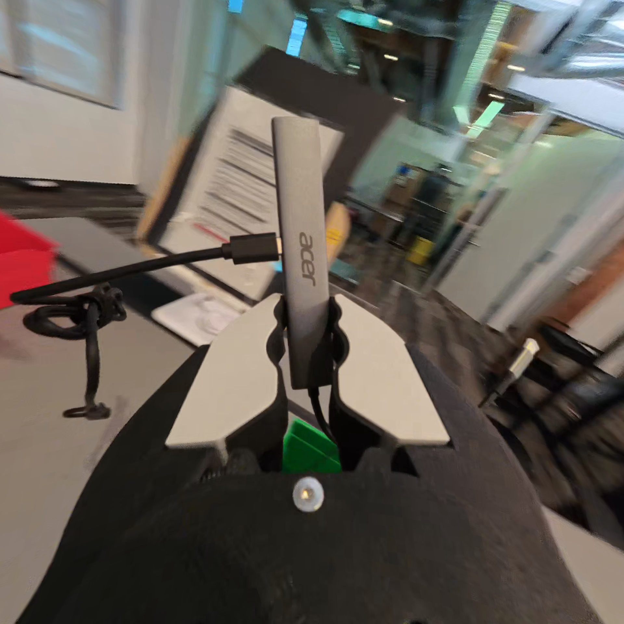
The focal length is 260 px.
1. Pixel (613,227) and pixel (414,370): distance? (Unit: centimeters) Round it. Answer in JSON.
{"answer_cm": 502}
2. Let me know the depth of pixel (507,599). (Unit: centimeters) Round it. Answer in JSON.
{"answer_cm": 4}
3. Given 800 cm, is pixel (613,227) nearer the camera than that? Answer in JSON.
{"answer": true}
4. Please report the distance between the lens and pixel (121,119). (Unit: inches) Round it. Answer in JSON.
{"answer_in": 105}
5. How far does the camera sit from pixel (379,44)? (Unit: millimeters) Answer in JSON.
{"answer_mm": 4500}
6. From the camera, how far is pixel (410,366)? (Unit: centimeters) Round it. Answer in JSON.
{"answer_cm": 8}
